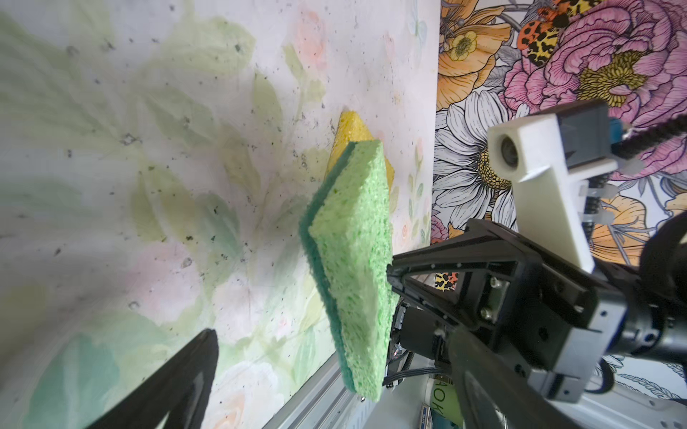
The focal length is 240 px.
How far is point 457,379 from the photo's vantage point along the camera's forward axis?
92 millimetres

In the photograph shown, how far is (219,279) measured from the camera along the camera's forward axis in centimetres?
14.5

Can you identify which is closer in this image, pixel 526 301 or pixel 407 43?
pixel 526 301

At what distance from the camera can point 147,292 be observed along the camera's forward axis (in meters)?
0.115

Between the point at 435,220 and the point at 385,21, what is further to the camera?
the point at 435,220

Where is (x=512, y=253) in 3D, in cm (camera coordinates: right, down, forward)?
(10.4, 2.6, 14.1)

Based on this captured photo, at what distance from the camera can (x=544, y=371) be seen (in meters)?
0.125

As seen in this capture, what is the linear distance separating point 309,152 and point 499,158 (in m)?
0.137

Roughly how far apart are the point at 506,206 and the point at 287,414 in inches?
23.78

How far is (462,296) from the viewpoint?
0.170 m

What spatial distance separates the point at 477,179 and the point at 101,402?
27.15 inches

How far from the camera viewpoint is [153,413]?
62 mm

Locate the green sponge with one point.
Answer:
(353,260)

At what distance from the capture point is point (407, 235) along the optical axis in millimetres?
443

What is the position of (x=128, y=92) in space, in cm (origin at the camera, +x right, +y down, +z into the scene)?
(-8.9, -4.6, 10.5)

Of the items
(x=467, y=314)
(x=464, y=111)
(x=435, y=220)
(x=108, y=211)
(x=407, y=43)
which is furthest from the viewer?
(x=435, y=220)

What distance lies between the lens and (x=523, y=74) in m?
0.531

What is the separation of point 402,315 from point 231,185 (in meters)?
0.342
